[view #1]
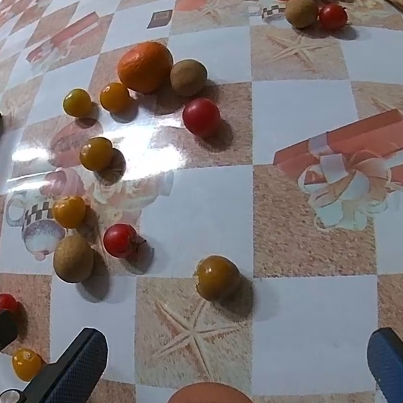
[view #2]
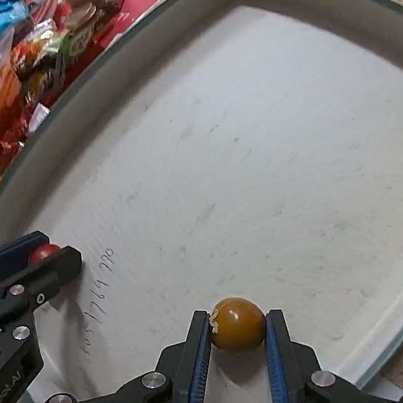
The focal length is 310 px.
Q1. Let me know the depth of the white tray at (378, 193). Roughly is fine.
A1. From where the picture was taken, the white tray at (378, 193) is about 132 mm away.

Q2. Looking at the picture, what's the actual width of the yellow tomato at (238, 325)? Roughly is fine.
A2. The width across the yellow tomato at (238, 325) works out to 21 mm.

